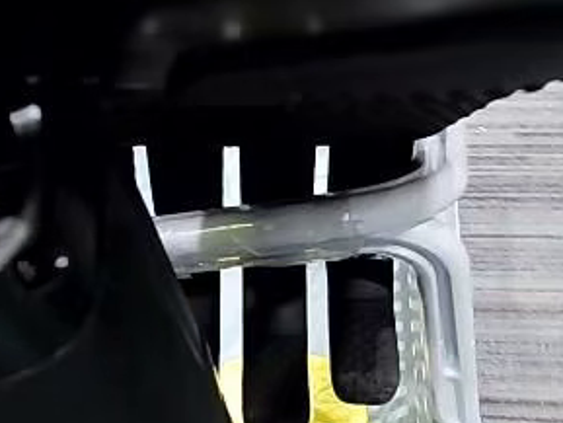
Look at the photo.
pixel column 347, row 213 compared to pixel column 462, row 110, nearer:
Pixel column 462, row 110
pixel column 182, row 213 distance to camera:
0.118 meters
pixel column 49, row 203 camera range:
0.055 meters
